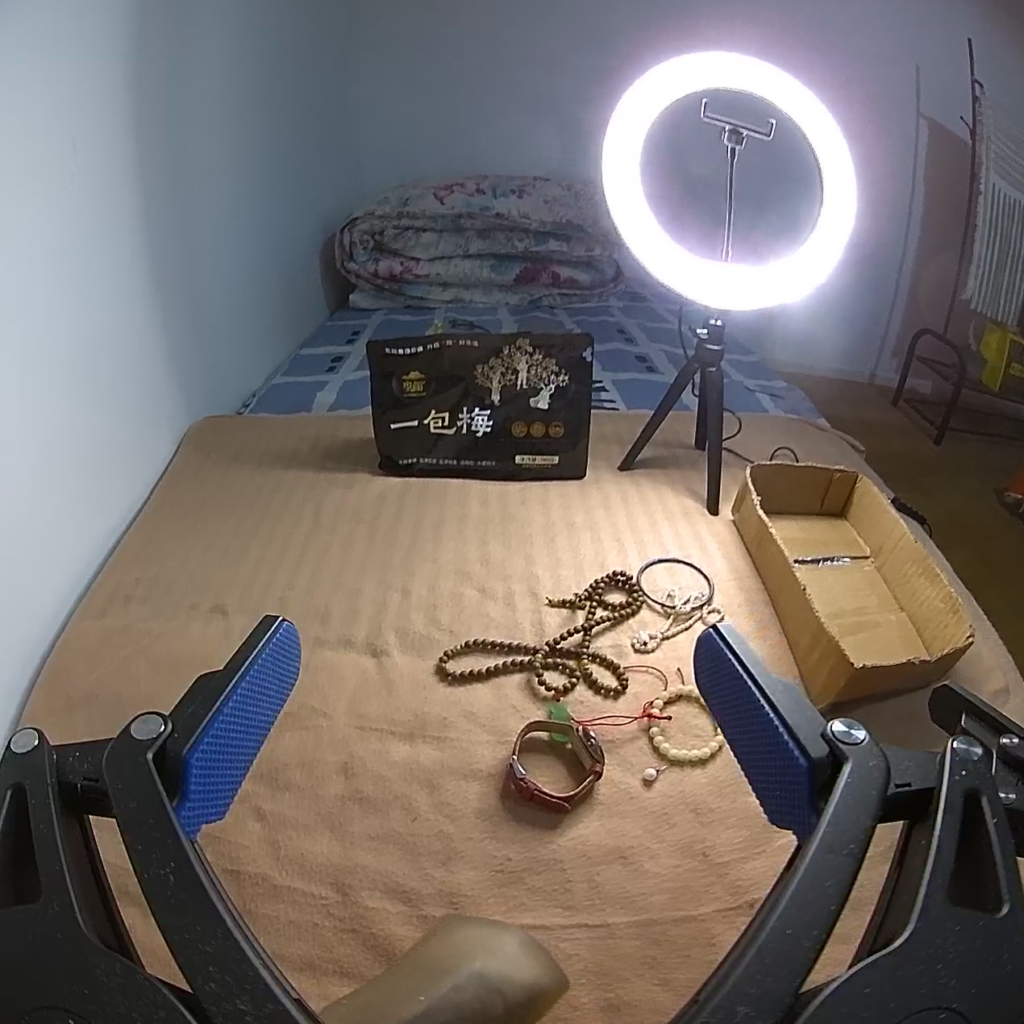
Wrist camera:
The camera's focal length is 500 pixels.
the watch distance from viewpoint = 0.28 metres
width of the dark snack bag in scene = 0.16 metres
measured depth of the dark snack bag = 0.53 metres
